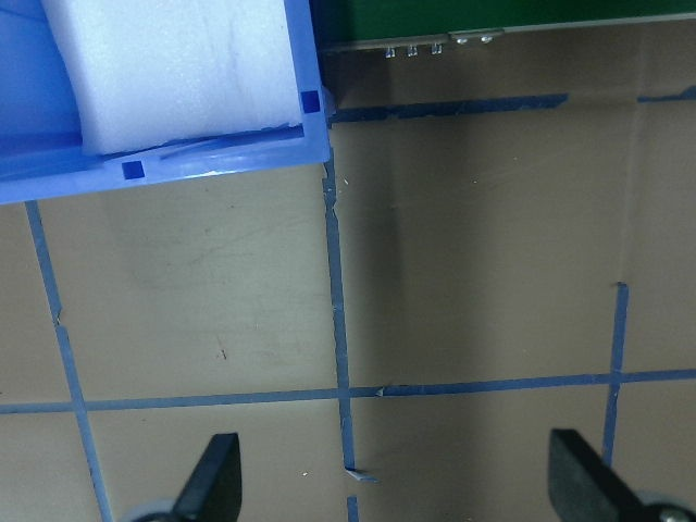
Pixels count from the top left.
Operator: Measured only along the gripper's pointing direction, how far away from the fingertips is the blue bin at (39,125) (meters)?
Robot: 0.178 meters
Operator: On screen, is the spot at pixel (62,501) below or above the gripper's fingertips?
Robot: below
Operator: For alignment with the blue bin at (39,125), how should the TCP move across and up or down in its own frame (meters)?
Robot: left by 0.215 meters, up by 0.127 meters
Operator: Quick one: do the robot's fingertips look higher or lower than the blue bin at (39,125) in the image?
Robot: lower
